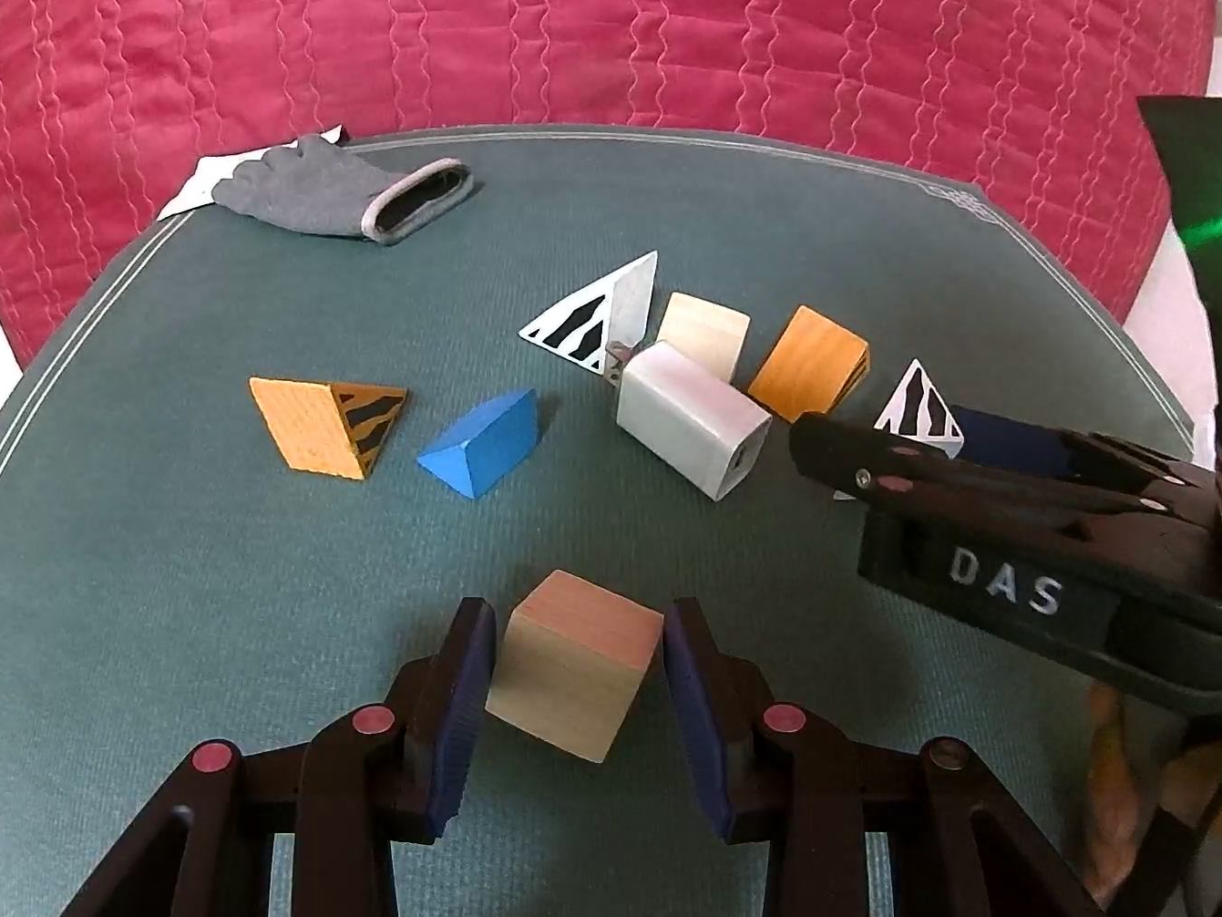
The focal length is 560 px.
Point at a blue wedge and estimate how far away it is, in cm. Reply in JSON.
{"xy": [487, 442], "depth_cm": 15.5}
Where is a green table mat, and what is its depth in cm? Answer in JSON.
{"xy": [171, 644], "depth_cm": 12.6}
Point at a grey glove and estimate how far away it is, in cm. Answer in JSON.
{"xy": [344, 195], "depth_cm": 27.5}
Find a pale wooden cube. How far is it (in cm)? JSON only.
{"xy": [576, 678], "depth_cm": 10.9}
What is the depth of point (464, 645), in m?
0.098
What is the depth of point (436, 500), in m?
0.166
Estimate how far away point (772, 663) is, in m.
0.136
